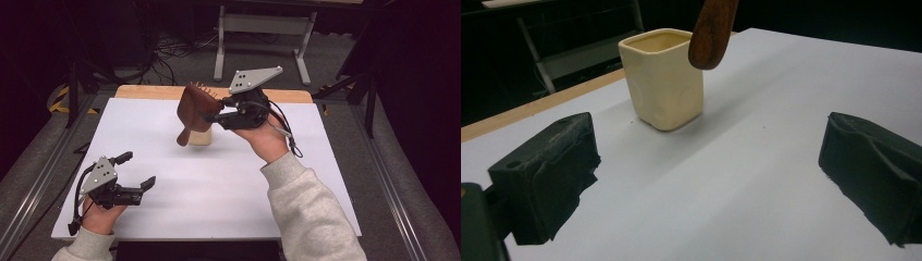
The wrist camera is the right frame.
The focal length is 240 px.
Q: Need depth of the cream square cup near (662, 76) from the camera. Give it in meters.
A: 0.26 meters.
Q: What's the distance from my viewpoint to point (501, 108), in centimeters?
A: 138 centimeters.
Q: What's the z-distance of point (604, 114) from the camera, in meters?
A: 0.37 meters.
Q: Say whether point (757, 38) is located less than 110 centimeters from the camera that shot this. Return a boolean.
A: True
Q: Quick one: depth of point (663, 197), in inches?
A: 9 inches.
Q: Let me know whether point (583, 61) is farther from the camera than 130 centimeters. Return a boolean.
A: True
